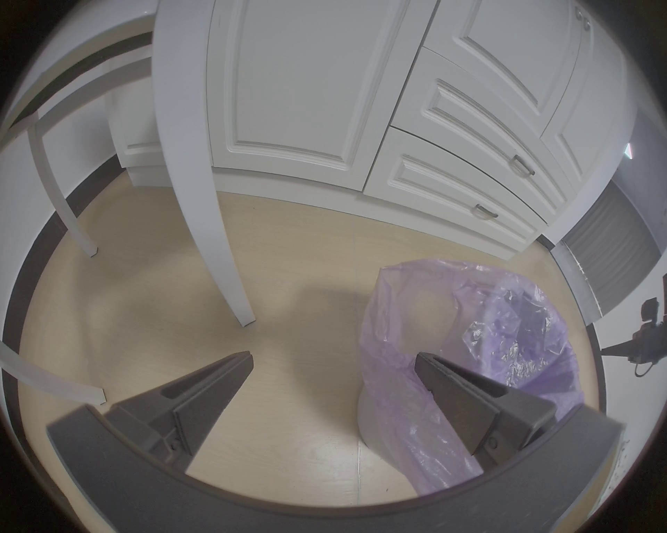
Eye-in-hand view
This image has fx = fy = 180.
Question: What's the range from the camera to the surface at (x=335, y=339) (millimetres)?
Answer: 301 millimetres.

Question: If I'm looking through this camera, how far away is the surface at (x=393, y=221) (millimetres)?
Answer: 535 millimetres.

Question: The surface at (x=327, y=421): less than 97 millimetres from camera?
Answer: No.

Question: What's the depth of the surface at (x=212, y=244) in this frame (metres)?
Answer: 0.127 metres.

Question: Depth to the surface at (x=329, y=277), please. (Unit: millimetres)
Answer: 375 millimetres.

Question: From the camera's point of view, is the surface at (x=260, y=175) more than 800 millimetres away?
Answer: No.

